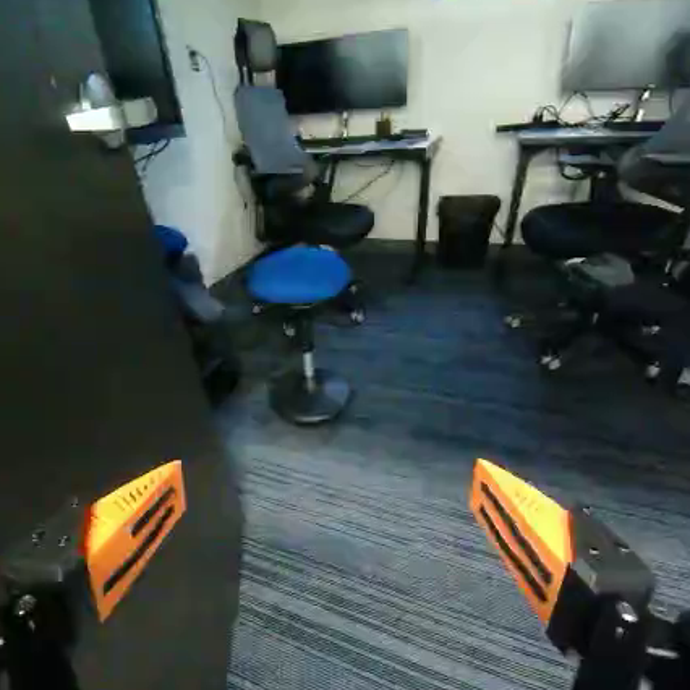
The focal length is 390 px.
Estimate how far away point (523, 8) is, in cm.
197.7
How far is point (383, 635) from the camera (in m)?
0.882
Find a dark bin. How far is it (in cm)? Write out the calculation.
Pixel: (464, 214)
Opposite edges: (439, 232), (489, 232)
Apparent size = 489 - 439 = 50 px
True size ≈ 31.6 cm
Distance from the camera = focal length · true size / apparent size = 390 · 31.6 / 50 = 246.5 cm
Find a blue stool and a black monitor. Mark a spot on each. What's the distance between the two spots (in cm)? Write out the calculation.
Blue stool: pixel (295, 279), depth ≈ 117.8 cm
Black monitor: pixel (353, 72), depth ≈ 230.0 cm
Difference across the image ≈ 157.9 cm
Depth difference = 230.0 - 117.8 = 112.2 cm
Straight-line distance = √(difference across the image² + depth difference²) = √(157.9² + 112.2²) = 193.7 cm
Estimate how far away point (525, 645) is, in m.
0.842
